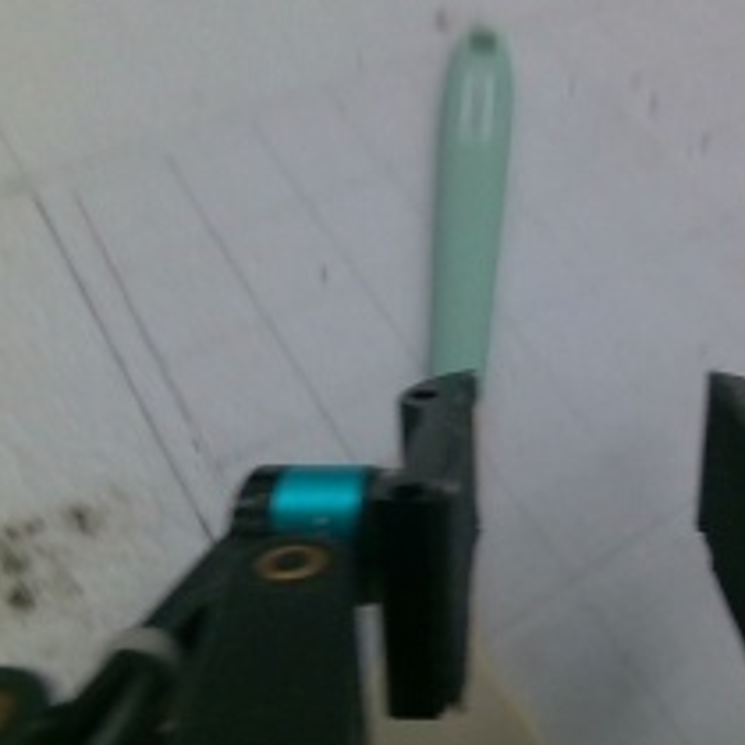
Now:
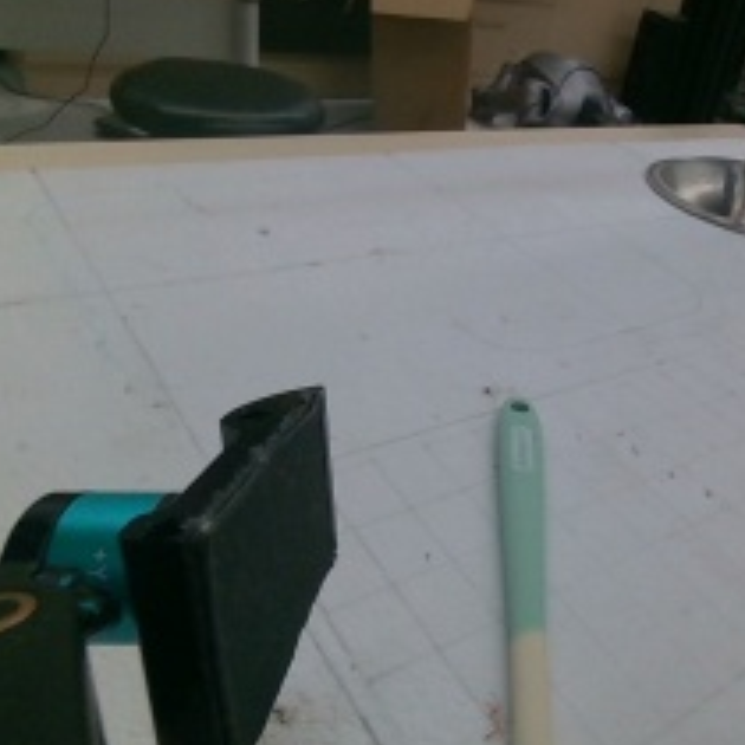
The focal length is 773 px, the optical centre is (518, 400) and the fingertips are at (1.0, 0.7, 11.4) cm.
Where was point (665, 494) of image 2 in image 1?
[691, 173]
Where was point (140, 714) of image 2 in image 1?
out of view
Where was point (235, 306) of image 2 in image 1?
out of view
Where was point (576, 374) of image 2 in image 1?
out of view
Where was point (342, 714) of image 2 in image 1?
[173, 515]
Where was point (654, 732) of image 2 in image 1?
[632, 529]
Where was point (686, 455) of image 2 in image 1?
[731, 112]
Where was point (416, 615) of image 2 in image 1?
[298, 364]
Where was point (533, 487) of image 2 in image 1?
[490, 166]
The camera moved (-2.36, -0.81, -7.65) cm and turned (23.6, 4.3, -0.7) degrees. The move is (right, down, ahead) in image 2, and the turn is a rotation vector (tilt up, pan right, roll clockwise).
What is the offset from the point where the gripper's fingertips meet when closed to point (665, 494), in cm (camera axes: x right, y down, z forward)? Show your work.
Same point in image 1: (691, 173)
Lens distortion: small
Without the rotation = (691, 173) rotated by (-23.6, -4.3, 0.7) degrees = (626, 501)
Parallax in x = 626 - 665 = -39 px
Pixels from centre = 626 - 518 = 108 px
Depth = (focal length * move right - pixels from centre * move ahead) / parallax = (773 * (-2.36) - 108 * (-7.65)) / (-39) = (-1824.28 - (-826.2)) / (-39) = -998.08 / (-39) = 25.6 cm
Right of the camera = (x - centre x) * depth / focal length = (665 - 518) * 25.6 / 773 = 4.9 cm
Down from the camera = (y - centre y) * depth / focal length = (494 - 400) * 25.6 / 773 = 3.1 cm
From the fingertips = (right, down, depth) - fingertips = (4.9, 3.1, 25.6) - (1.0, 0.7, 11.4) = (3.9, 2.4, 14.2) cm
Would closing now pinch that exact spot? no
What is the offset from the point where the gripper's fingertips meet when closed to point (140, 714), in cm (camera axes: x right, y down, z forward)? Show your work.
Same point in image 1: out of view, so can't triangulate
Estimated depth ~ 16.9 cm
Right of the camera = (x - centre x) * depth / focal length = (140 - 518) * 16.9 / 773 = -8.3 cm
Down from the camera = (y - centre y) * depth / focal length = (714 - 400) * 16.9 / 773 = 6.9 cm
From the fingertips = (right, down, depth) - fingertips = (-8.3, 6.9, 16.9) - (1.0, 0.7, 11.4) = (-9.3, 6.2, 5.5) cm
Would closing now pinch that exact spot? no
